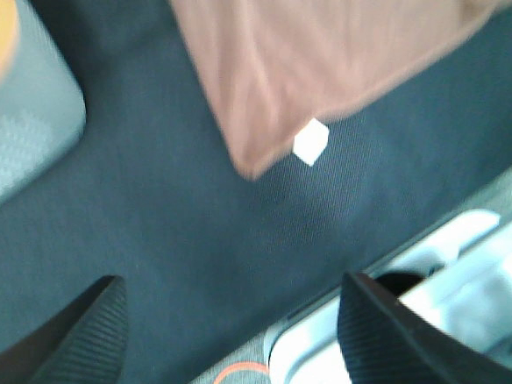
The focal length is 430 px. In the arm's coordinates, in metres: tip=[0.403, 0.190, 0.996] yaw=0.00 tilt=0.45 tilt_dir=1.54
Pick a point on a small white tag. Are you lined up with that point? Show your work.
Small white tag: at (312, 139)
Going straight down, the gripper lands at: (221, 254)
Gap right in the picture ≈ 0.081 m
Gap up in the picture ≈ 0.104 m
Picture right, in the arm's axes = (cos(yaw), sin(yaw)) = (cos(0.00), sin(0.00)) = (1.000, 0.000)
Picture up, in the arm's axes = (-sin(yaw), cos(yaw)) = (0.000, 1.000)
Move = gap right * picture right + gap up * picture up = 0.081 * (1.000, 0.000) + 0.104 * (0.000, 1.000) = (0.081, 0.104) m
Target = tip + move = (0.403, 0.190) + (0.081, 0.104) = (0.484, 0.294) m
Length of the move = sqrt(0.081^2 + 0.104^2) = 0.132 m
Lined up (within 0.02 m)? 0.132 >= 0.02, so no
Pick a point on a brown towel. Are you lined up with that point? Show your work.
Brown towel: at (280, 63)
Going straight down, the gripper lands at: (221, 254)
Gap right in the picture ≈ 0.053 m
Gap up in the picture ≈ 0.175 m
Picture right, in the arm's axes = (cos(yaw), sin(yaw)) = (cos(0.00), sin(0.00)) = (1.000, 0.000)
Picture up, in the arm's axes = (-sin(yaw), cos(yaw)) = (0.000, 1.000)
Move = gap right * picture right + gap up * picture up = 0.053 * (1.000, 0.000) + 0.175 * (0.000, 1.000) = (0.053, 0.175) m
Target = tip + move = (0.403, 0.190) + (0.053, 0.175) = (0.456, 0.365) m
Length of the move = sqrt(0.053^2 + 0.175^2) = 0.183 m
Lined up (within 0.02 m)? 0.183 >= 0.02, so no
